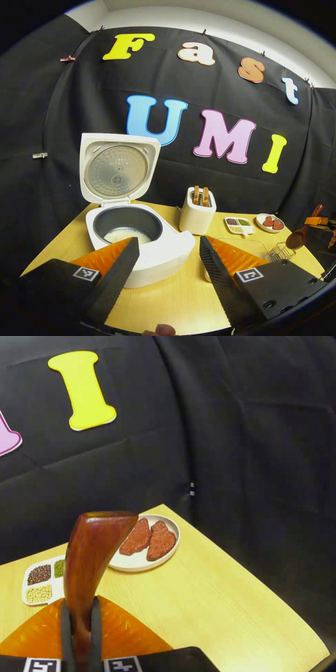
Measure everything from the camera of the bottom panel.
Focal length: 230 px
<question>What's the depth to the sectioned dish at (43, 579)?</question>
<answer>41.9 cm.</answer>
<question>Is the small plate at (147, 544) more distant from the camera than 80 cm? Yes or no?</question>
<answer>No.</answer>
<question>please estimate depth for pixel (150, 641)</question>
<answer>8.8 cm.</answer>
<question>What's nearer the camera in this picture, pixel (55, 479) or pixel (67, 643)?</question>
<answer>Pixel (67, 643).</answer>
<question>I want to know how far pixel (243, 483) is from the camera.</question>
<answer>76.8 cm.</answer>
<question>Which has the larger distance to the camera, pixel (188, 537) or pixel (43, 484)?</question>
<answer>Pixel (43, 484).</answer>
